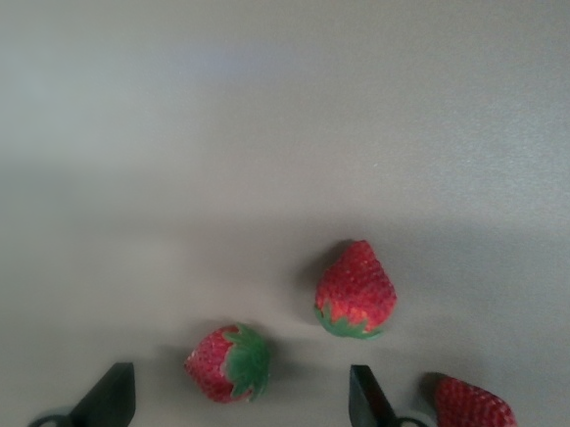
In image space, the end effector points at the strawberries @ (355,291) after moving up.
